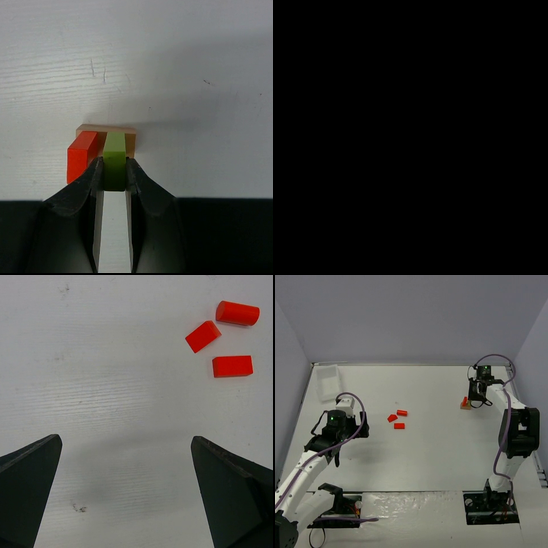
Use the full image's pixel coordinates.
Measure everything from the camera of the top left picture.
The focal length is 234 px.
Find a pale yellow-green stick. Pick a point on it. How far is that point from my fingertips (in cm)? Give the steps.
Where the fingertips would meet: at (114, 163), depth ≈ 14.9 cm
Pale yellow-green stick: at (114, 146), depth ≈ 14.6 cm
Ahead = object depth - fingertip depth = 14.6 - 14.9 = -0.3 cm
Right of the fingertips ≈ 0.0 cm
Down from the fingertips ≈ -1.1 cm
Total distance = sqrt(ahead^2 + right^2 + down^2) = sqrt((-0.3)^2 + 0.0^2 + (-1.1)^2) = 1.1 cm
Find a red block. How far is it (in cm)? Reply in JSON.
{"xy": [81, 155], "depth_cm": 14.3}
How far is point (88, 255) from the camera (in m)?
0.074
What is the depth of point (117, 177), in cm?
13.5
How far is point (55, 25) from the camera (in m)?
0.197
